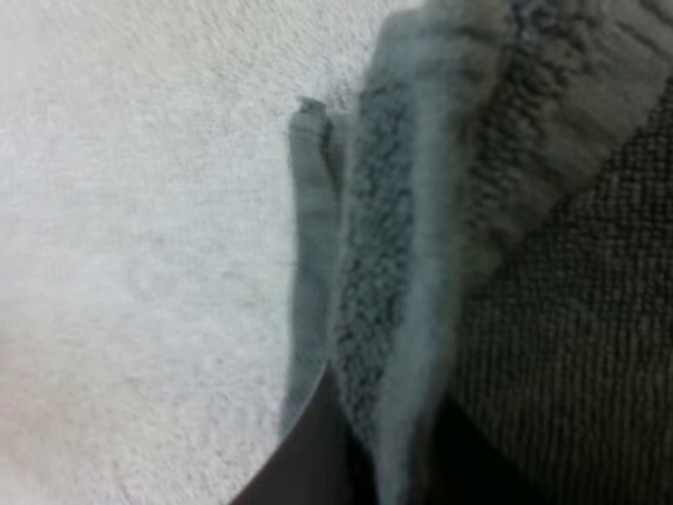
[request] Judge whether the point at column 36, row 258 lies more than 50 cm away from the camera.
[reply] No
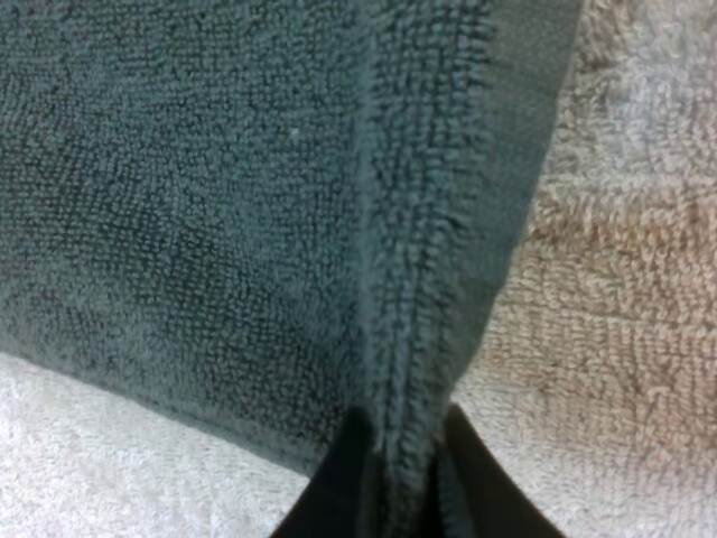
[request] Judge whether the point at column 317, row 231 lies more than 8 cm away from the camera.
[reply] Yes
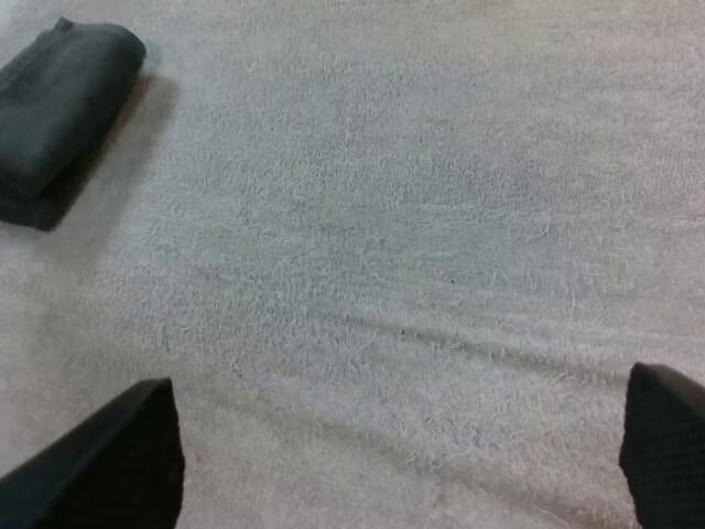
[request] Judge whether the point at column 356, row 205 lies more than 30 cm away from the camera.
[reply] Yes
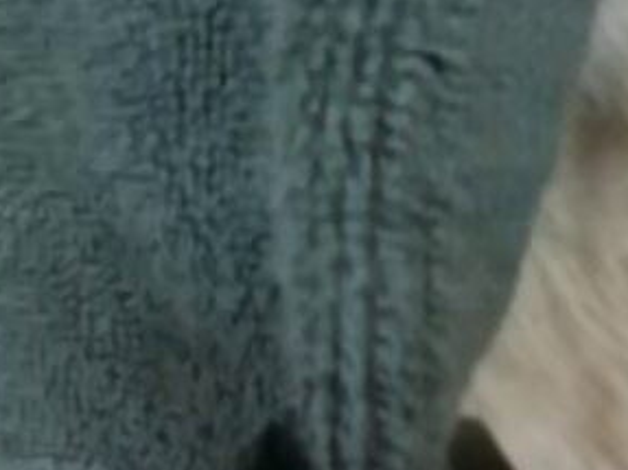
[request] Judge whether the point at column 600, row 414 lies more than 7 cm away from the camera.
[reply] Yes
